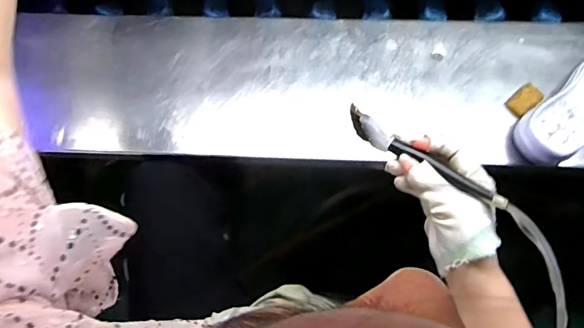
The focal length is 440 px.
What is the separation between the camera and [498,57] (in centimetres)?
67.4

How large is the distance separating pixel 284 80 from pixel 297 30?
0.090 meters

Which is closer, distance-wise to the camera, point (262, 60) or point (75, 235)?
point (75, 235)

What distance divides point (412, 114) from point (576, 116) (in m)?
0.228

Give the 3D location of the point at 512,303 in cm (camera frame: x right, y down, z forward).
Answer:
(19.1, 12.1, 38.4)

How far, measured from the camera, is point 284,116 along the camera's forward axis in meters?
0.676

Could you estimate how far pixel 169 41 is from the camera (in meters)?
0.704

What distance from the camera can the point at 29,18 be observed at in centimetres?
73.4

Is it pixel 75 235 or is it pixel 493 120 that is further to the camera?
pixel 493 120

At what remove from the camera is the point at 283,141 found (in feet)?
2.190

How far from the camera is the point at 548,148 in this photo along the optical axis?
0.605 meters

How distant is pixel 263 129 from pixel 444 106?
0.278 meters

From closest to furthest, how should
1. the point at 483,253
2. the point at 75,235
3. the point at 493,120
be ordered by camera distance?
the point at 75,235 < the point at 483,253 < the point at 493,120

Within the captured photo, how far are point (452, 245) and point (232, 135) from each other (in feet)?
1.276

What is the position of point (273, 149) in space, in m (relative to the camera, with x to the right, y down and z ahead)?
(-0.028, -0.022, 0.668)

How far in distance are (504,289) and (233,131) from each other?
16.94 inches

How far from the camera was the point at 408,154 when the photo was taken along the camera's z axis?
1.340 ft

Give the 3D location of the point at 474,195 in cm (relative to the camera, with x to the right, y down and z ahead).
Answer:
(16.1, 2.8, 39.0)

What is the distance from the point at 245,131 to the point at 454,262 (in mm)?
385

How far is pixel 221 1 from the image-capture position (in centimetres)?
81.5

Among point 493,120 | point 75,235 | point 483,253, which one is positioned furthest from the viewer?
point 493,120

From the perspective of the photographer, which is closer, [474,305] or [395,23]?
[474,305]

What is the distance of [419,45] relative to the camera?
2.279ft
